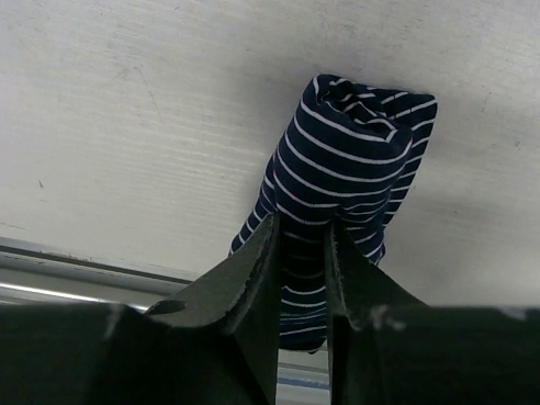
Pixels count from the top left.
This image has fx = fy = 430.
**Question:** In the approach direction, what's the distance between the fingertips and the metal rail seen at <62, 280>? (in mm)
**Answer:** 20 millimetres

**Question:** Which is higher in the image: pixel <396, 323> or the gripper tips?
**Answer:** the gripper tips

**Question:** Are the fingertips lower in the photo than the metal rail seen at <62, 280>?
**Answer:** no

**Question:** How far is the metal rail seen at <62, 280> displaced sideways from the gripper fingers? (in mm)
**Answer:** left: 141 millimetres

